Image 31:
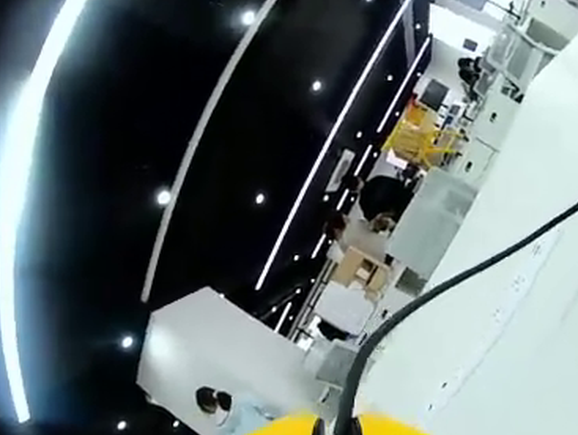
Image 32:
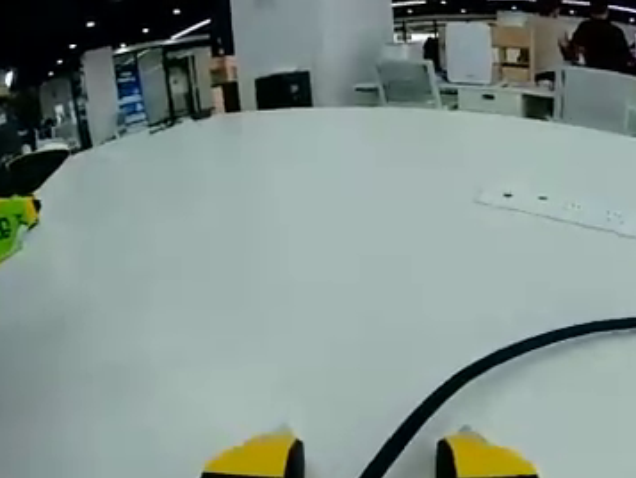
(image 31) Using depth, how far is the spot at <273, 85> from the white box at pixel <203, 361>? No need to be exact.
3.0 m

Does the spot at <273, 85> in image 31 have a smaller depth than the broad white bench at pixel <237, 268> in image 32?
no

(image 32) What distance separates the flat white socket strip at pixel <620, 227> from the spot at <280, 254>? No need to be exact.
0.3 m

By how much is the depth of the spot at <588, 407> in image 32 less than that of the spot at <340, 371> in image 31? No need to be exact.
2.2 m

